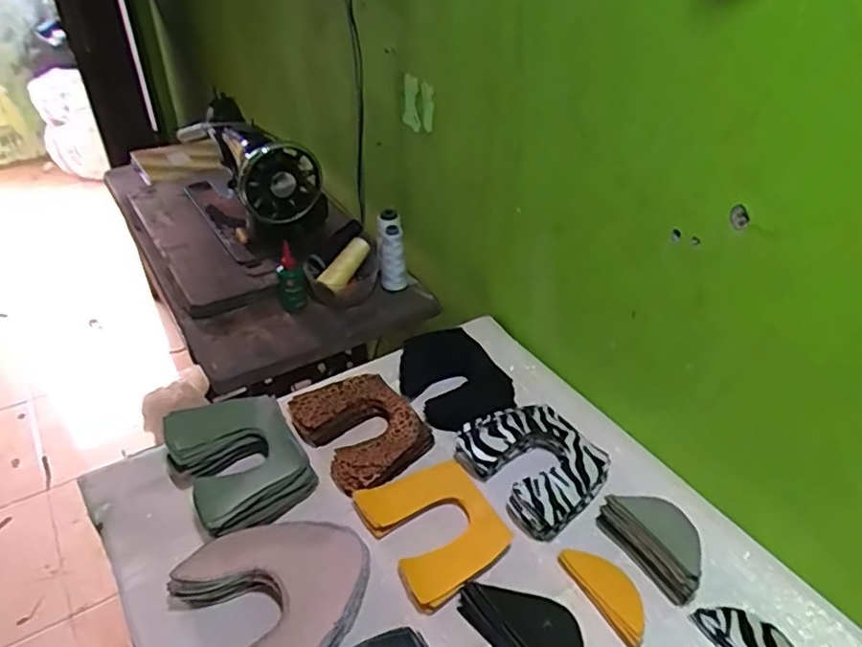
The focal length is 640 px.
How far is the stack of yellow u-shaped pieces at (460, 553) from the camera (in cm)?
69.5
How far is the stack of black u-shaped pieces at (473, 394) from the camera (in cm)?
88.2
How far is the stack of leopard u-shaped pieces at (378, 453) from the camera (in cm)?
81.3
